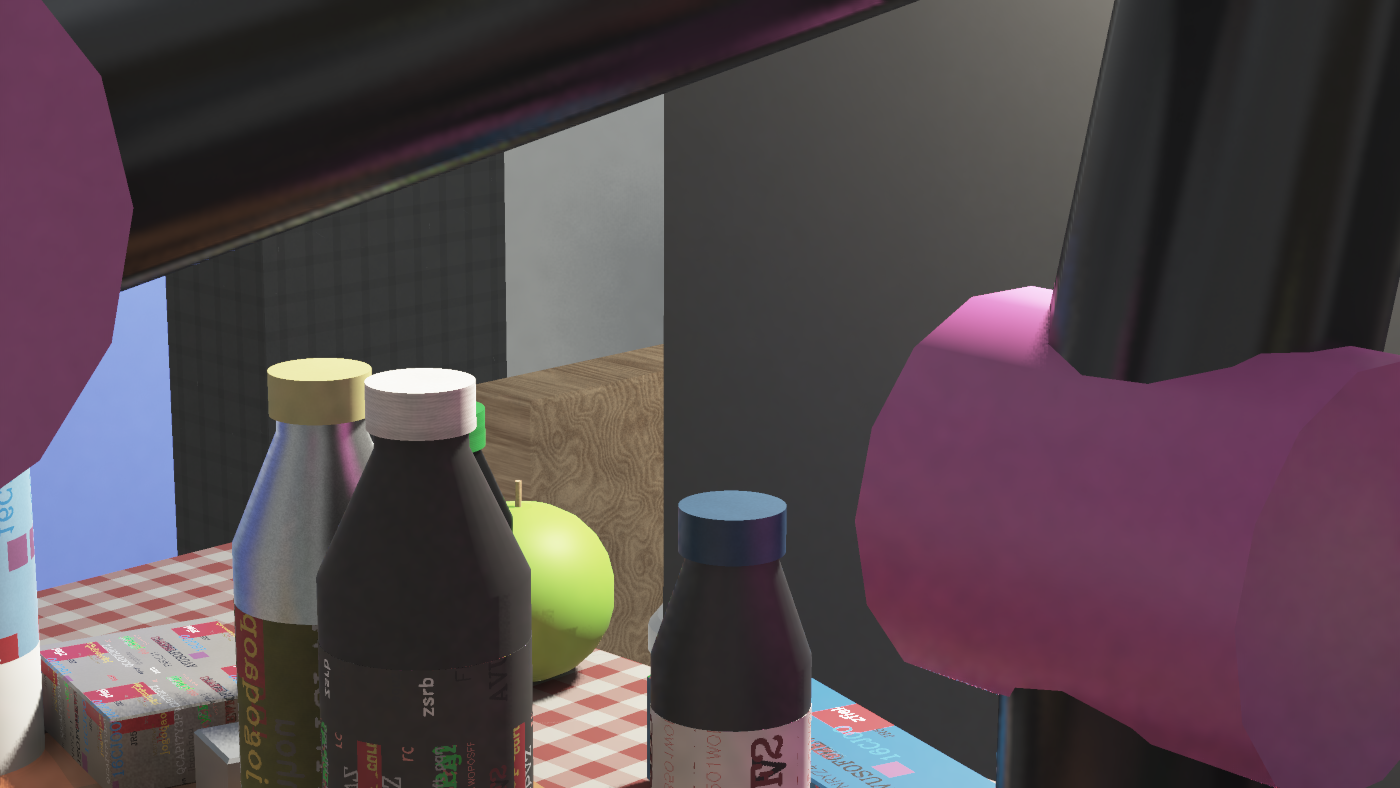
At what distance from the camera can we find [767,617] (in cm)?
71.1

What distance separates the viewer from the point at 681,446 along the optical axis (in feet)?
4.546

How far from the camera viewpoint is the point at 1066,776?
2.082 ft

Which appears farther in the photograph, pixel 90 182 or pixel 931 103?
pixel 931 103

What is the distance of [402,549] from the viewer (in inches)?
27.19

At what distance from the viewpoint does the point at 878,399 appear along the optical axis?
1283mm

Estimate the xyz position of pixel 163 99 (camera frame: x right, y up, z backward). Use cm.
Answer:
(-9.4, 5.2, -45.7)

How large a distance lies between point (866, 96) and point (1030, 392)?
64.3 centimetres

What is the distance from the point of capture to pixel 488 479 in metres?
0.886

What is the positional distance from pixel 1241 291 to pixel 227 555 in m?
0.655

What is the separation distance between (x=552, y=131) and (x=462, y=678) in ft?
0.689

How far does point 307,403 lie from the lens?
74.1 centimetres

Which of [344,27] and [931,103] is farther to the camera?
[931,103]

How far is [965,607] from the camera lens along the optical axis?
637 millimetres

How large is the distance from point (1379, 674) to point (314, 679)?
11.89 inches

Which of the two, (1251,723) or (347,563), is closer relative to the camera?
(1251,723)

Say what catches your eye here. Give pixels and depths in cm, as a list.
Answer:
- box [140, 699]: 89.3 cm

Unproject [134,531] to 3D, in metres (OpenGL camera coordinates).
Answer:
(-0.270, -0.066, -1.240)
